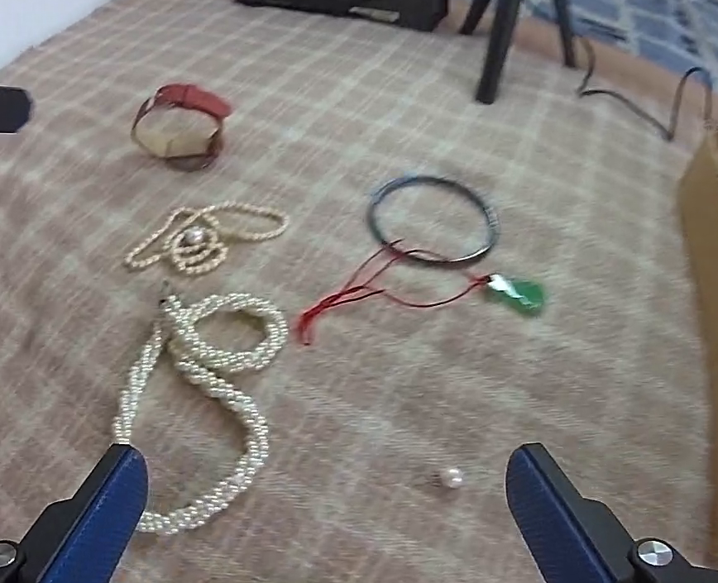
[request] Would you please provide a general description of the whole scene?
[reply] Several pieces of jewellery are spread out on a beige and brown checked fabric surface. Two blue and black gripper fingers extend into the view from the lower corners. Dark legs, a black cable and a blue patterned area appear towards the upper right.
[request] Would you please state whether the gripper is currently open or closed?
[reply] The gripper is open.
[request] What's the extra depth of the green pendant near (519, 295) beyond the single loose pearl near (448, 479)? Tell me briefly.
[reply] About 59 mm.
[request] What's the z-distance of the spot at (339, 422) from the camera? Tell me briefly.
[reply] Estimated at 203 mm.
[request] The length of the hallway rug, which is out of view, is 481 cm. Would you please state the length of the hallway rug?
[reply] It is 481 cm.
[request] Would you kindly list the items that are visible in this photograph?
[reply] The visible items include a red-strapped watch-like item, two beaded strands, a dark bangle, a green pendant on a red cord, a loose pearl, a black cable and the gripper's two fingers.
